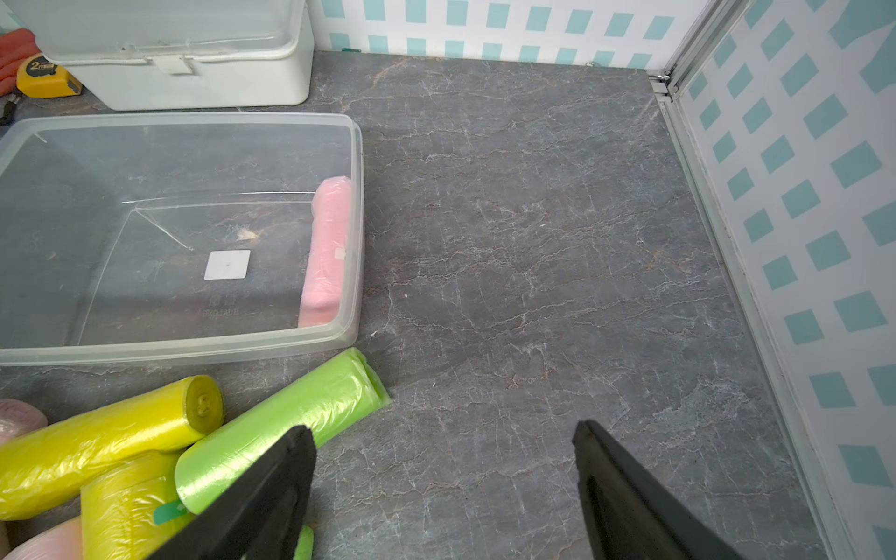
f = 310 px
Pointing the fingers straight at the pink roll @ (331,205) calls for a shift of 10.8 cm to the left and 0.7 cm up.
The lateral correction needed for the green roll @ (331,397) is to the left.
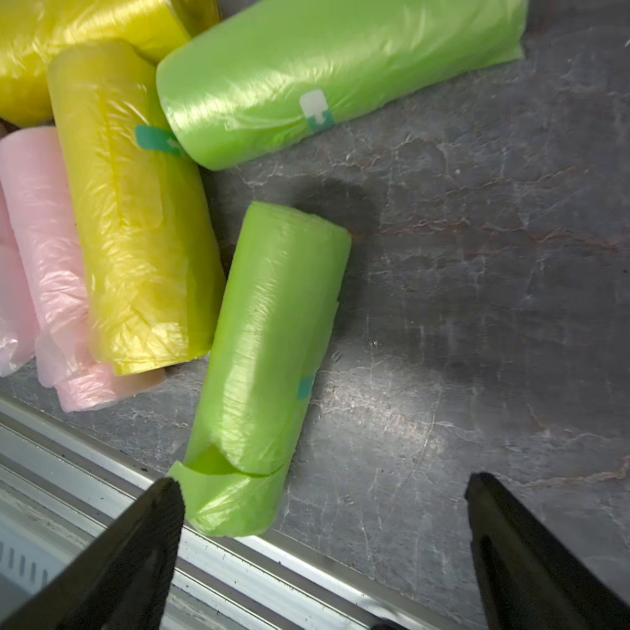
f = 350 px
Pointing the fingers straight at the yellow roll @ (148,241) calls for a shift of 7.7 cm to the left and 4.2 cm up.
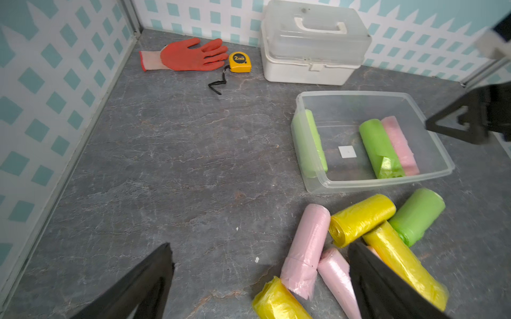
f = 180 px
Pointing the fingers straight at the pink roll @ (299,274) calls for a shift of 6.1 cm to the right and 18.2 cm down.
